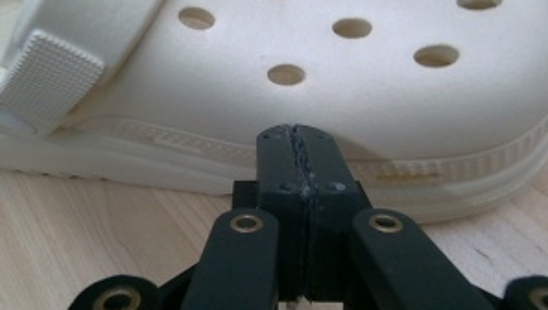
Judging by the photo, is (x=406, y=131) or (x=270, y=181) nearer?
(x=270, y=181)

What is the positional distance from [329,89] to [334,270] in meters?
0.041

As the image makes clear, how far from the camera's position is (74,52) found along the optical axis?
4.31 inches

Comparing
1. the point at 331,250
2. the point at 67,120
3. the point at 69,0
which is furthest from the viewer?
the point at 67,120

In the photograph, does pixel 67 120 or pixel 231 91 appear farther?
pixel 67 120

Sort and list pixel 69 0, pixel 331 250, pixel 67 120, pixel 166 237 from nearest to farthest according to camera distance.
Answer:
pixel 331 250, pixel 69 0, pixel 67 120, pixel 166 237

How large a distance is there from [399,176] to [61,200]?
0.476 ft

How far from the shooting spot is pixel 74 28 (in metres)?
0.107

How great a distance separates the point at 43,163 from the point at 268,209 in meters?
0.133

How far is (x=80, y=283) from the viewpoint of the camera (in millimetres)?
157

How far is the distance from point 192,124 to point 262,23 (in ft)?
0.129

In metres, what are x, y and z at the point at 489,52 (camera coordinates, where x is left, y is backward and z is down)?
(-0.060, -0.111, -0.028)

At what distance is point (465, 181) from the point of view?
0.128 m

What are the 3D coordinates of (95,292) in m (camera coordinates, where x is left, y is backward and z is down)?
(0.026, -0.058, 0.020)

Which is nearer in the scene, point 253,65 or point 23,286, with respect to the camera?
point 253,65

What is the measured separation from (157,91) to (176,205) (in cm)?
5.8

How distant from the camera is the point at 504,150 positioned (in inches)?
4.74

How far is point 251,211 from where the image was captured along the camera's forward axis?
0.246 ft

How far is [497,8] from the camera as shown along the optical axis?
4.66 inches

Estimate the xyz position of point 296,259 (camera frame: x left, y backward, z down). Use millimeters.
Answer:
(-4, -80, 20)

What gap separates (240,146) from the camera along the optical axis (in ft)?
0.378

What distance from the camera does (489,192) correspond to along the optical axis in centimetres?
13.3

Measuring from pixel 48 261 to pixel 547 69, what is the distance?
7.42 inches
